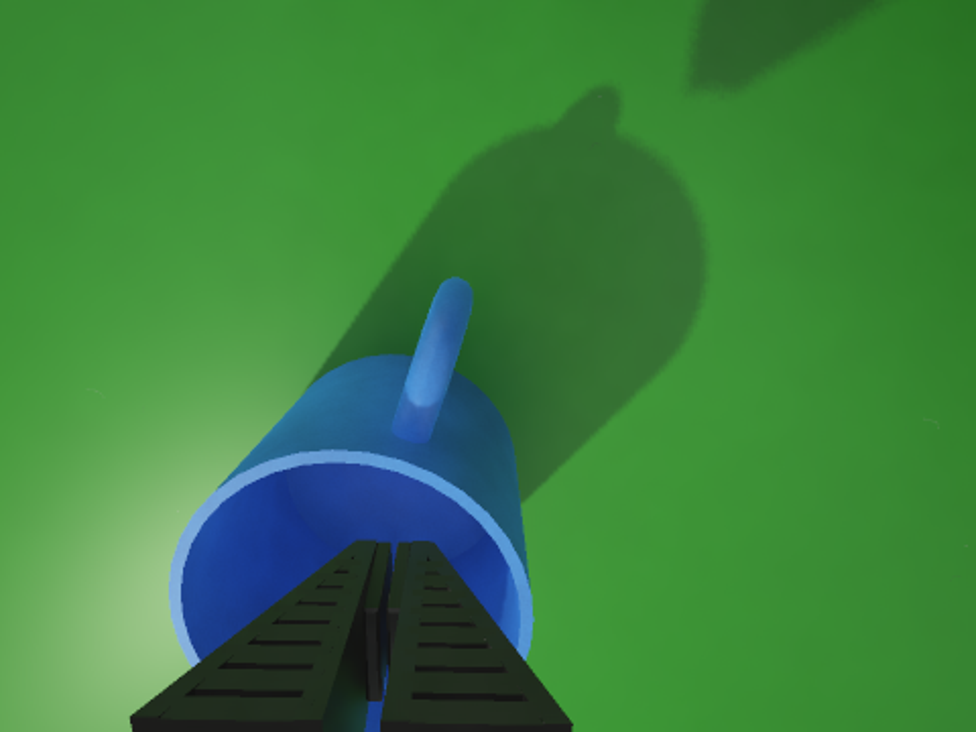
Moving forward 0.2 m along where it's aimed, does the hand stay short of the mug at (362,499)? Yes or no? No.
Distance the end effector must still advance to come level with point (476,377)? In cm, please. Around 11.6 cm forward.
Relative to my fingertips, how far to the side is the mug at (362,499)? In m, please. 0.025 m left or so.
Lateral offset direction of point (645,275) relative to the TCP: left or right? Right, no doubt.
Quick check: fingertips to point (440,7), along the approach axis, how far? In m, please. About 0.120 m, forward only.
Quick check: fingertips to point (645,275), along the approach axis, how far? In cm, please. Roughly 11.5 cm ahead of the tips.
